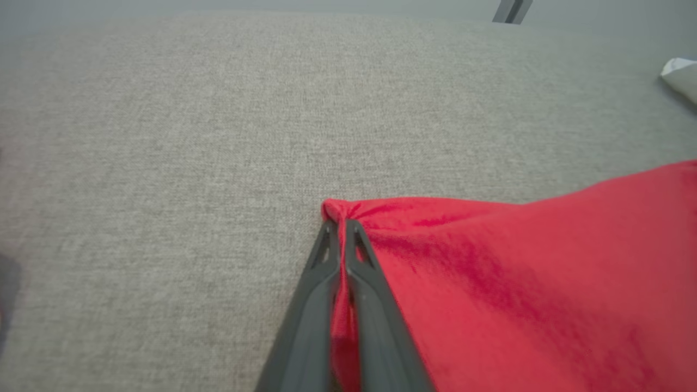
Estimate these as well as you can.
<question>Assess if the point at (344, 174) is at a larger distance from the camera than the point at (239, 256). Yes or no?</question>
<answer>Yes</answer>
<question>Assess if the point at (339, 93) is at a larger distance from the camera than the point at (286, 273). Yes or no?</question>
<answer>Yes</answer>
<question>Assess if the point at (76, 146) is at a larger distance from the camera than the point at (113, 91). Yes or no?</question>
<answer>No</answer>
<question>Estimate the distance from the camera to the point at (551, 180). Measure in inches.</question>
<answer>4.8 inches</answer>
